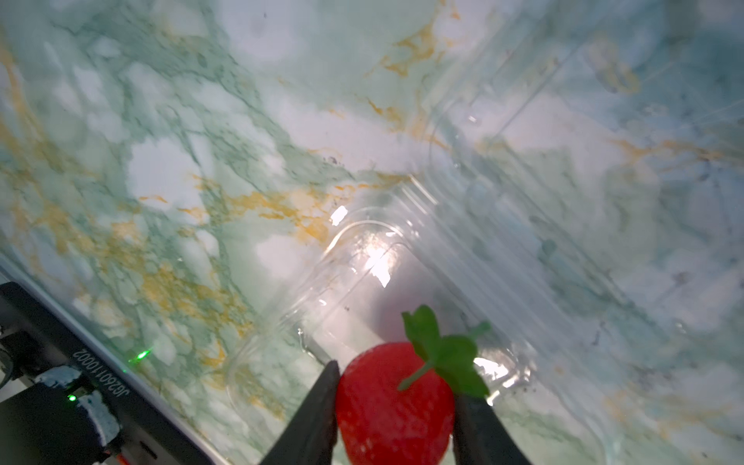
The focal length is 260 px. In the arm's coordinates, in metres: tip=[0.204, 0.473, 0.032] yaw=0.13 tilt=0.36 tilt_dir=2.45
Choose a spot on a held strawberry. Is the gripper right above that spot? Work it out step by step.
Held strawberry: pixel (394, 405)
Going straight down, the gripper lands at: (387, 375)
Error right in the picture: about 0.007 m
Error up in the picture: about 0.007 m (measured parallel to the ground, though from here the point appears below the landing spot)
Picture right, in the arm's axes = (cos(yaw), sin(yaw)) = (cos(0.13), sin(0.13)) = (0.992, 0.130)
Picture up, in the arm's axes = (-sin(yaw), cos(yaw)) = (-0.130, 0.992)
Move = error right * picture right + error up * picture up = 0.007 * (0.992, 0.130) + 0.007 * (-0.130, 0.992) = (0.006, 0.008) m
New position = tip + move = (0.204, 0.473) + (0.006, 0.008) = (0.210, 0.481) m
Length of the move = sqrt(0.006^2 + 0.008^2) = 0.010 m
Lined up (within 0.02 m)? 0.010 < 0.02, so yes
